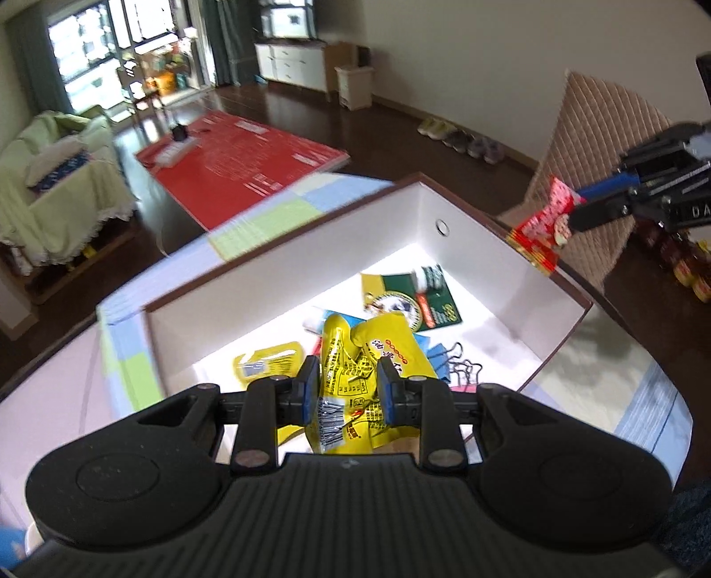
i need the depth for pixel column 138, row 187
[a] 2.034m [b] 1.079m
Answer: a
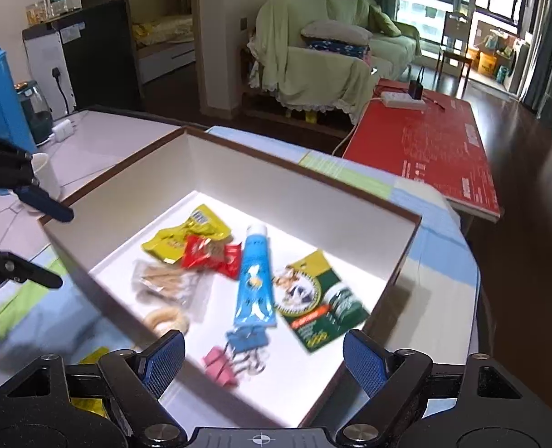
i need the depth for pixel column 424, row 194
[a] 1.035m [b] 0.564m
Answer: b
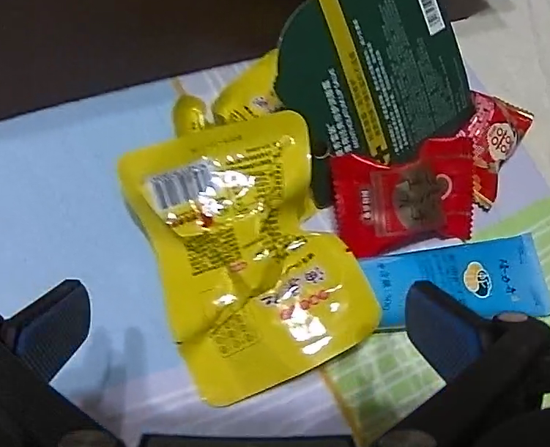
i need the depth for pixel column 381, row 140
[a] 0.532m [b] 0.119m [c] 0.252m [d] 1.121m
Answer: c
